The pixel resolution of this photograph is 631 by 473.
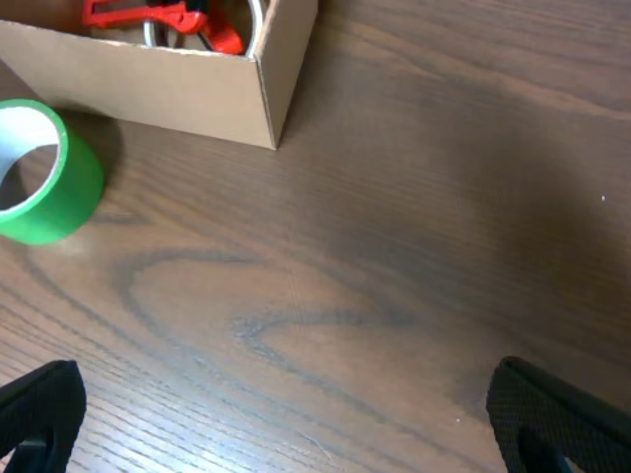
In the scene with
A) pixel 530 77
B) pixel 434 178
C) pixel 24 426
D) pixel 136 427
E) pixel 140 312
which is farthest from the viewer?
pixel 530 77

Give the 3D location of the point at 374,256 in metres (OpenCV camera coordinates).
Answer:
(0.039, 0.013, 0.289)

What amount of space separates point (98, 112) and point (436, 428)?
325 millimetres

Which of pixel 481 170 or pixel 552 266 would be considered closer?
pixel 552 266

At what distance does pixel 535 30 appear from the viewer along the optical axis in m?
0.34

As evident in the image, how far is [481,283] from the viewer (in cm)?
28.3

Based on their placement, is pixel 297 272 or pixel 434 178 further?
pixel 434 178

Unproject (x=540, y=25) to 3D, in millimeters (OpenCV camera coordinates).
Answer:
(175, -165, 344)

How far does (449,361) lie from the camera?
269mm

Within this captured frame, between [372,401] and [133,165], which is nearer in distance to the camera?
[372,401]

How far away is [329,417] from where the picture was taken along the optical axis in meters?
0.26

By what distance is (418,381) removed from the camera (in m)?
0.27

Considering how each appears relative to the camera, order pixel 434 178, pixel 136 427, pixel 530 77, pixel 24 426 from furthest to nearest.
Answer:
pixel 530 77 → pixel 434 178 → pixel 136 427 → pixel 24 426

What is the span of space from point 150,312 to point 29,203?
10.1 cm

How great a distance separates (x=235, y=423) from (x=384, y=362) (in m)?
0.10

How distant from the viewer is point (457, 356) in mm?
270

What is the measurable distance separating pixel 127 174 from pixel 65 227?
57 mm

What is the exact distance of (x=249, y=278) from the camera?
284 mm

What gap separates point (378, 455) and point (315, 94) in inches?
9.88

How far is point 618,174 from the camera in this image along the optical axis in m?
0.31

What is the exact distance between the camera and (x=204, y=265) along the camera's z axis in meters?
0.29

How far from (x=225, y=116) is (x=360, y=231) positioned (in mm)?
118

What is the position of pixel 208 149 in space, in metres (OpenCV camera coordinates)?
(-0.080, -0.065, 0.313)
